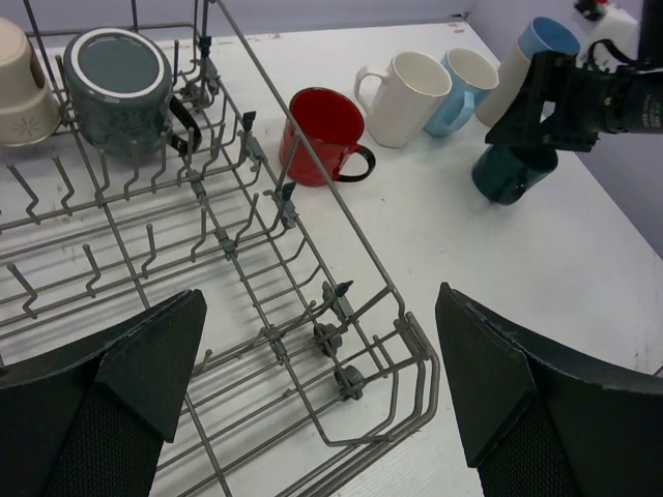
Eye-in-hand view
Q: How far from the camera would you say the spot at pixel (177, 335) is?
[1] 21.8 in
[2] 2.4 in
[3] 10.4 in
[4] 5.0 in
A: 4
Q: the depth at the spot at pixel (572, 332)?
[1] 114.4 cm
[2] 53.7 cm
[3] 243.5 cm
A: 2
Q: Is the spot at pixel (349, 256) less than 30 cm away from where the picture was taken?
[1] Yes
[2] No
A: 2
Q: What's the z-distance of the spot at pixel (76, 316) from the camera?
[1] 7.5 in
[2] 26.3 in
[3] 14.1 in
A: 3
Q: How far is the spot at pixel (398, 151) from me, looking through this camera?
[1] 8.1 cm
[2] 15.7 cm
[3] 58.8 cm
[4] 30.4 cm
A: 3
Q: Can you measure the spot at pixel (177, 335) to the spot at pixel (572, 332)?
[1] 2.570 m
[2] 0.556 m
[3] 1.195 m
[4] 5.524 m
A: 2
